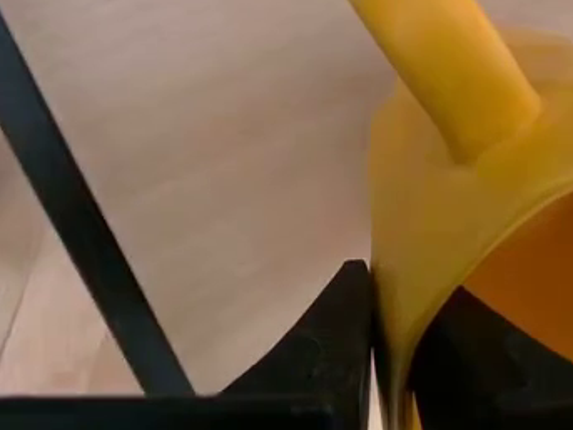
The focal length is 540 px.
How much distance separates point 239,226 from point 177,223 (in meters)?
0.019

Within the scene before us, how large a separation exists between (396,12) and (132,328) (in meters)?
0.103

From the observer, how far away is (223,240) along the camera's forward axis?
0.176 meters

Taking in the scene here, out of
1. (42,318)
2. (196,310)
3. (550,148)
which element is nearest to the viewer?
(550,148)

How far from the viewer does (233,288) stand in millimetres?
180

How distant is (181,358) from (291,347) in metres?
0.118

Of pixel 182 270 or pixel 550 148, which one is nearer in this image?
pixel 550 148

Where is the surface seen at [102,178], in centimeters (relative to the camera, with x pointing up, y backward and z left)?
(1.1, -16.3, 5.3)

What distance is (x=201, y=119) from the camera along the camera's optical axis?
16.7 centimetres

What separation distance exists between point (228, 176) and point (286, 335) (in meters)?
0.104

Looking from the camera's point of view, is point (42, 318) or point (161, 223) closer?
point (161, 223)

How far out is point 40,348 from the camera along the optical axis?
31.4cm

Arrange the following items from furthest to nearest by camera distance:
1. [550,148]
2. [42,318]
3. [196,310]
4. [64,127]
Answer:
[42,318]
[196,310]
[64,127]
[550,148]

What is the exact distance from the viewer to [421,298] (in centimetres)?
7.9

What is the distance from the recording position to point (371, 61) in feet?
0.581

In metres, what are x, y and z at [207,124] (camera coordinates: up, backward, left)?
(0.028, -0.168, 0.023)

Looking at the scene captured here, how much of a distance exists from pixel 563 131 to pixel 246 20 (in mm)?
115

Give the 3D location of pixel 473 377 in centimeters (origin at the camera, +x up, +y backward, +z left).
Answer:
(-2.0, -6.5, -2.3)

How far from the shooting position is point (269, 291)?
0.183m

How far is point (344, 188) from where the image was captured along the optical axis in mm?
183

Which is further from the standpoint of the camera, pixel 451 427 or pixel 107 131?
pixel 107 131

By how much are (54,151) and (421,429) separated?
9.9 cm

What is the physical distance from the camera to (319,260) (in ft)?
0.609
